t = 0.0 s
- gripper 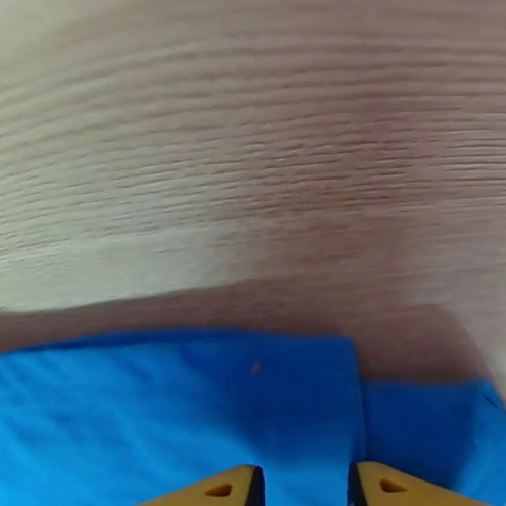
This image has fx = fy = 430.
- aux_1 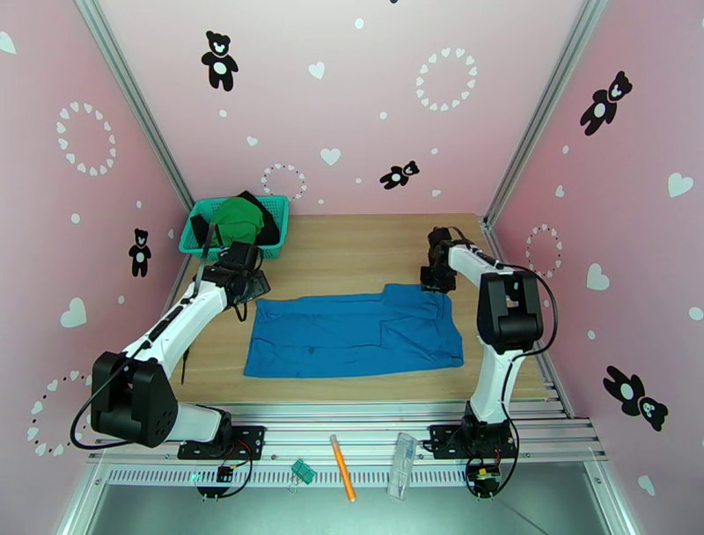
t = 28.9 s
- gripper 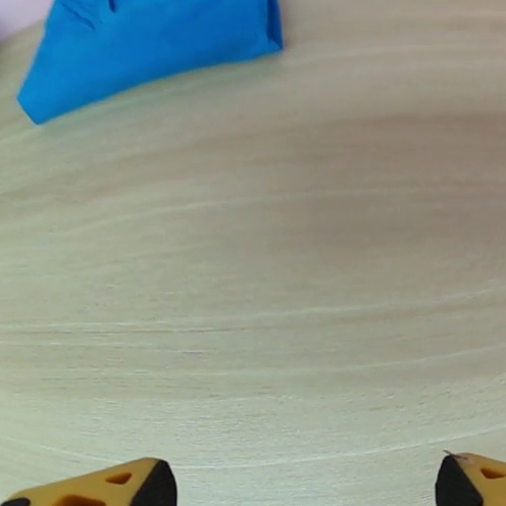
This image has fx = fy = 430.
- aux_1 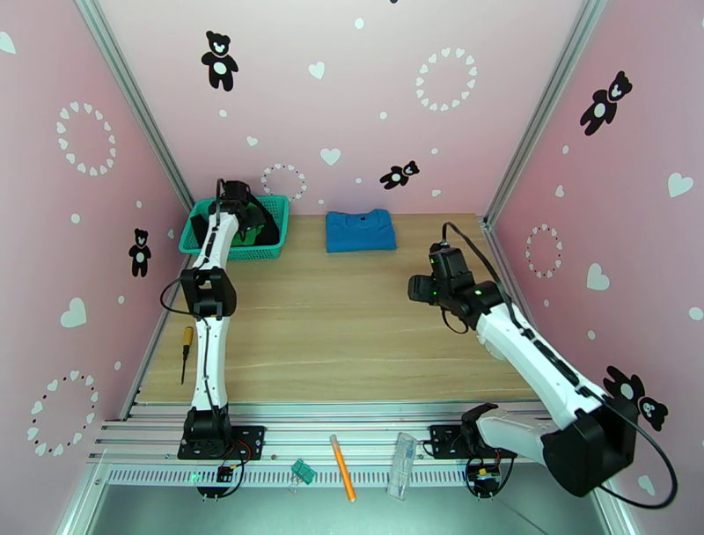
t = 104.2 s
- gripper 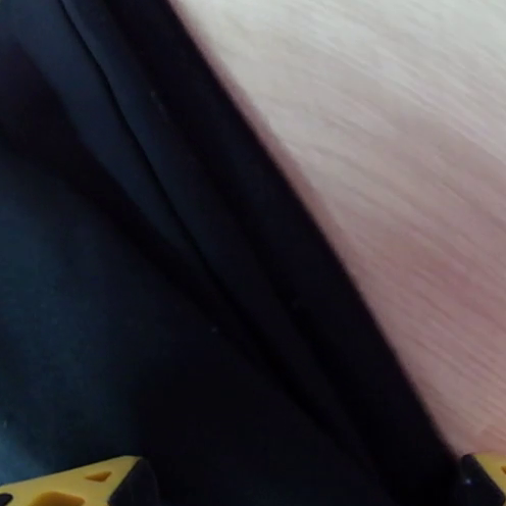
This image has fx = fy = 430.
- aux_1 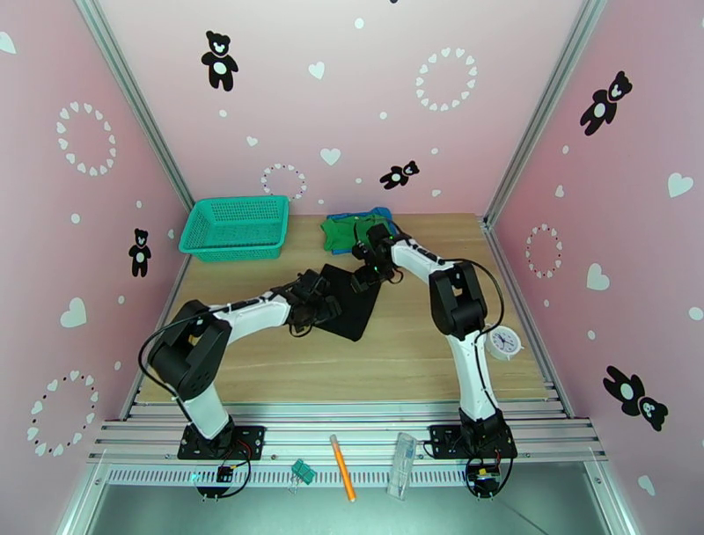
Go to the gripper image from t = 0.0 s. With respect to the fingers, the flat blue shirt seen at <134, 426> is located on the left.
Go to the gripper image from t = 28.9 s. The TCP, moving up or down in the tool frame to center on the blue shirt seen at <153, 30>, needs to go 12.6 centimetres up.
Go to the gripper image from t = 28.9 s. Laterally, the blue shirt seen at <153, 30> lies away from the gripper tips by 12.9 centimetres left.
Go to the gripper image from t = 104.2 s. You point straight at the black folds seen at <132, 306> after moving 4.0 centimetres left and 3.5 centimetres up.
